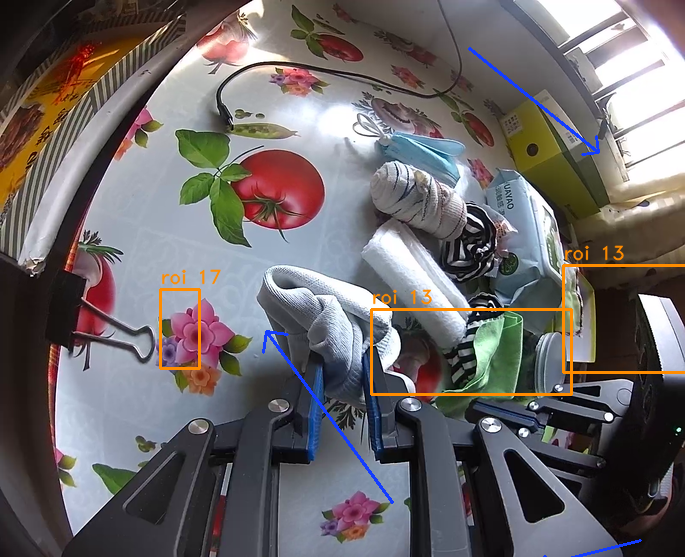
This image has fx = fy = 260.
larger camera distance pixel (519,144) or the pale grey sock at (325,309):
pixel (519,144)
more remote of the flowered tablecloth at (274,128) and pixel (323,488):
the flowered tablecloth at (274,128)
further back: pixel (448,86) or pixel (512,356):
pixel (448,86)
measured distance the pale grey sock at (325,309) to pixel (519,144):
0.476 m
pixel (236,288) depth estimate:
0.154 m
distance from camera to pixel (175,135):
0.148 m
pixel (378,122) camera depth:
0.227 m
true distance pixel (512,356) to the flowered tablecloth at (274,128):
0.281 m
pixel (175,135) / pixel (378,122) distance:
0.190 m
